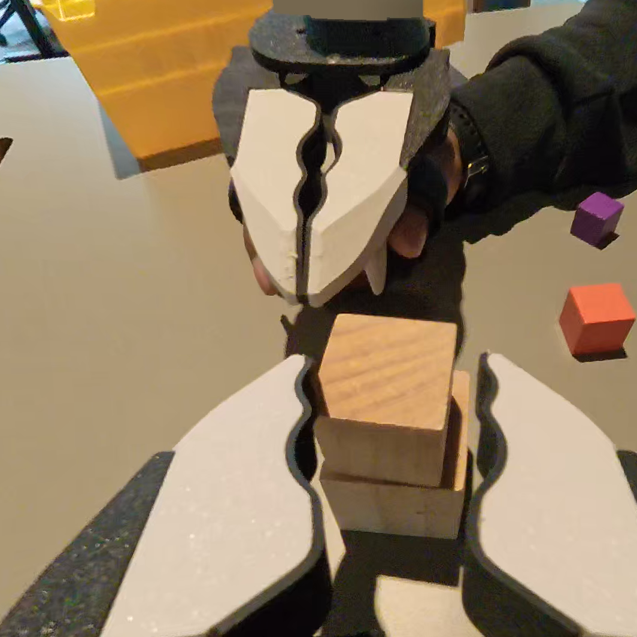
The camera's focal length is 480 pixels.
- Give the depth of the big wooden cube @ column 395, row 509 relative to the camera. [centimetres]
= 16.8
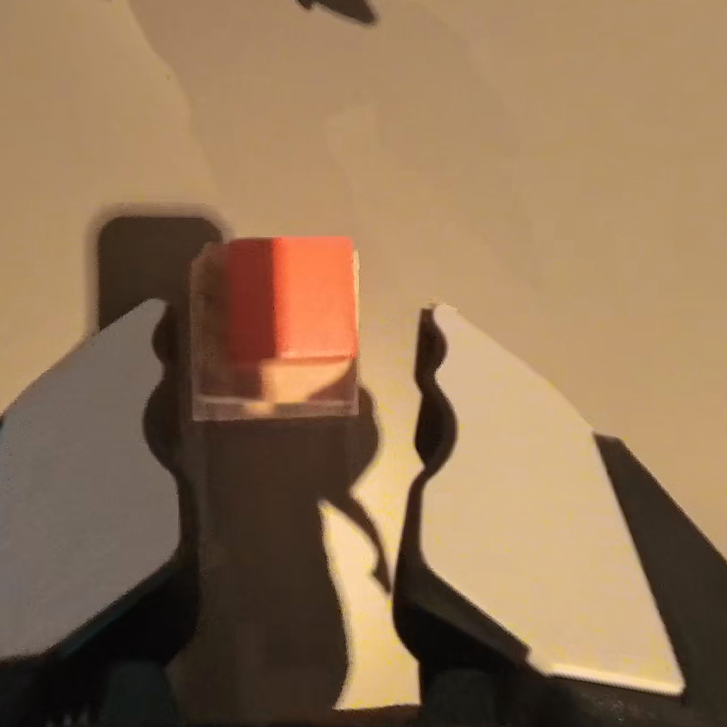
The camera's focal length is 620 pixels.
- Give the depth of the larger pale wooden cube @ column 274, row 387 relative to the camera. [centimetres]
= 14.5
